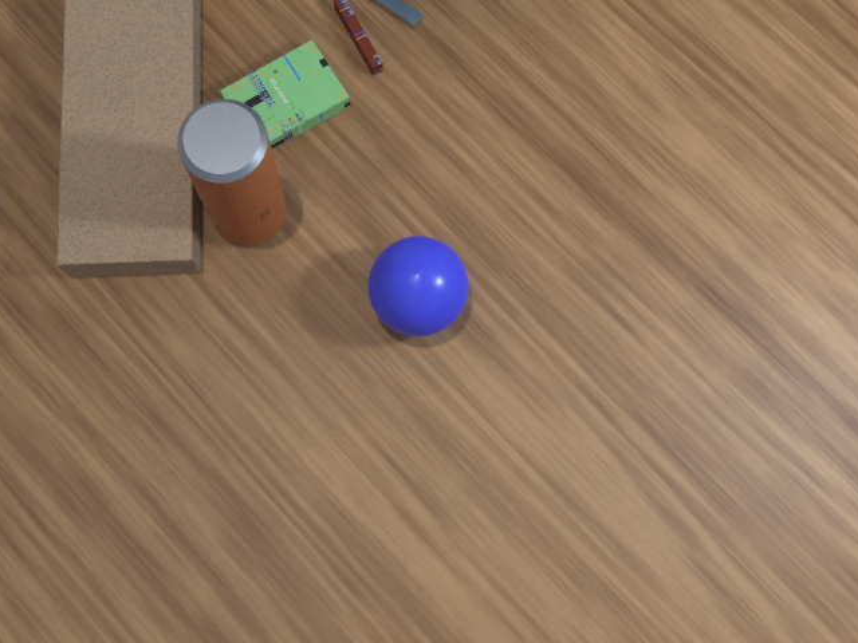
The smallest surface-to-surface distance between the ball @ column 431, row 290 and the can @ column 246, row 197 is 73mm.
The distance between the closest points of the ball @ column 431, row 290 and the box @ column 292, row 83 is 114mm.
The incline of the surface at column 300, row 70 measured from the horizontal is 0 deg.
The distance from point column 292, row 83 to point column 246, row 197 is 142mm.
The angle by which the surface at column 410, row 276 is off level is 11 deg.
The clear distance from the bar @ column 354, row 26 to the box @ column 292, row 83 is 26mm.
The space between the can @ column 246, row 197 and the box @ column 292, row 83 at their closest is 14mm.
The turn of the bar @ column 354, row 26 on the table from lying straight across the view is 62 deg.
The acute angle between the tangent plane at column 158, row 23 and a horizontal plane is 0 deg.
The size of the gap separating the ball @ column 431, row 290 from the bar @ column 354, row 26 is 138mm.
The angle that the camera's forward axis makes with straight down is 13 deg.
